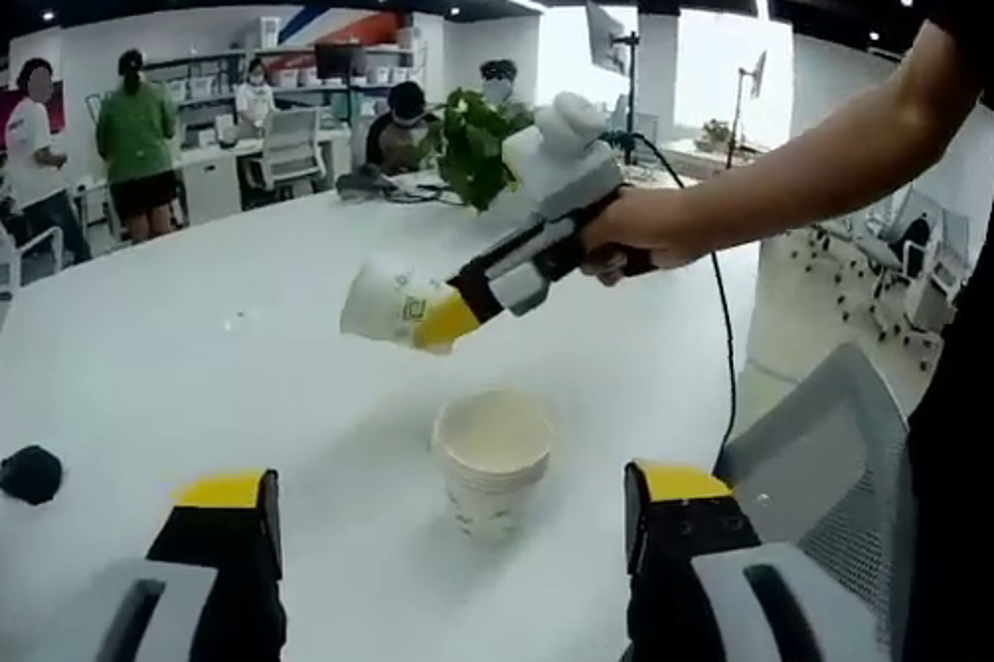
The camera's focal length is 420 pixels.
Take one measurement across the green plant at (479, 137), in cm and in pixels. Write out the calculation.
Physical size ~ 20.5 cm
Endpoints: (453, 190), (496, 107)
Size in pixels = sqrt((496 - 453)**2 + (190 - 107)**2) = 93 px
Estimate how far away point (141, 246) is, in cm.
86.0
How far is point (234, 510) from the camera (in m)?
0.078
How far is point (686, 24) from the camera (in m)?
4.231
